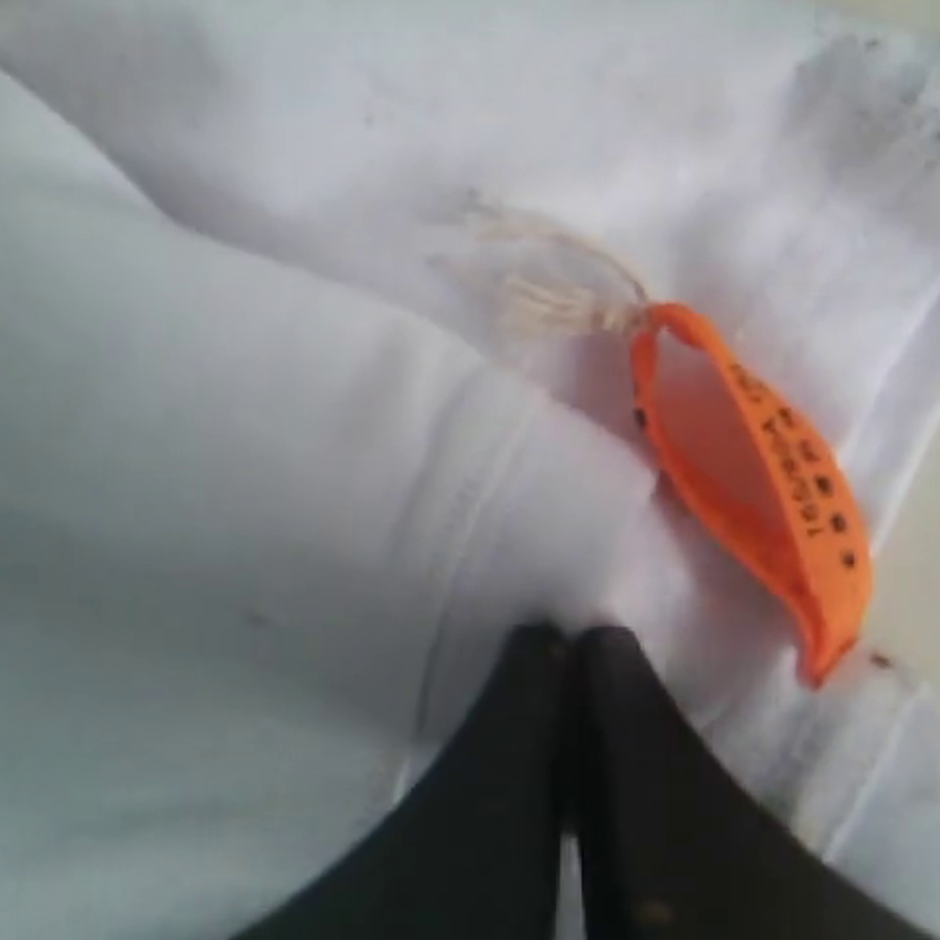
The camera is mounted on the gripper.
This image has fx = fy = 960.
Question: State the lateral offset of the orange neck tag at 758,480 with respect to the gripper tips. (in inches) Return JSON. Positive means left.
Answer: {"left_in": -0.9}

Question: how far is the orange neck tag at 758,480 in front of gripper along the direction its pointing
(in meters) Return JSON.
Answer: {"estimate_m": 0.013}

